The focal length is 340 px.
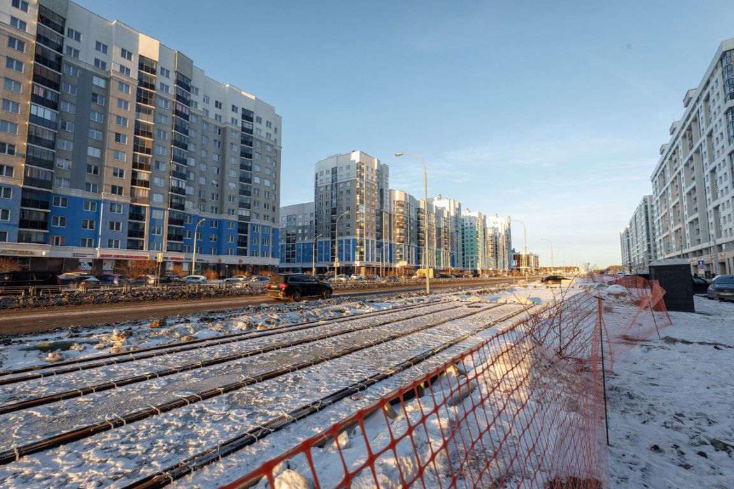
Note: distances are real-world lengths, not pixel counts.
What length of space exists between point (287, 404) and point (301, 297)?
17065mm

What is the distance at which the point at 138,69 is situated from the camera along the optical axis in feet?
172

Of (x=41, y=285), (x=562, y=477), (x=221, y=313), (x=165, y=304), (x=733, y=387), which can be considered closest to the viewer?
(x=562, y=477)

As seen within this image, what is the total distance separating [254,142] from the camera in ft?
234

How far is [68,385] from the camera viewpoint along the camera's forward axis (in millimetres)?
5703

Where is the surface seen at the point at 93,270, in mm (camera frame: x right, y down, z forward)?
(-36932, 3569, 45469)

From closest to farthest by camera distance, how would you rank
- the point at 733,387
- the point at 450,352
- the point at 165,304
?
the point at 733,387 → the point at 450,352 → the point at 165,304

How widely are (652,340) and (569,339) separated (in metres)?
2.68

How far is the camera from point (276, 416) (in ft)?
14.9

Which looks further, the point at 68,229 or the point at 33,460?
the point at 68,229

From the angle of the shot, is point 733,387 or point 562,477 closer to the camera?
point 562,477

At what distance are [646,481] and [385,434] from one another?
2.70 meters

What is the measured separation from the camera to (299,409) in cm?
480

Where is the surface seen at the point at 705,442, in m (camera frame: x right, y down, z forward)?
(4.17, 2.44, 4.15)

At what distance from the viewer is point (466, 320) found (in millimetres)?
14039

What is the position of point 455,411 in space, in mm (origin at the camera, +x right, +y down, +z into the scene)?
(1061, 2011, 4051)

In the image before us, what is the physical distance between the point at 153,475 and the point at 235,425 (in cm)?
110

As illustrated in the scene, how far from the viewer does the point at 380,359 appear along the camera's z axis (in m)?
7.67

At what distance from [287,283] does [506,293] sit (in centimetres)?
1949

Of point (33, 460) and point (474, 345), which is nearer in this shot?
point (33, 460)

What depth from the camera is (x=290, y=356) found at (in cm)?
771

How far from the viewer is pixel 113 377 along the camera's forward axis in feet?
20.2

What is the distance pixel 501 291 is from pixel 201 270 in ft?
165
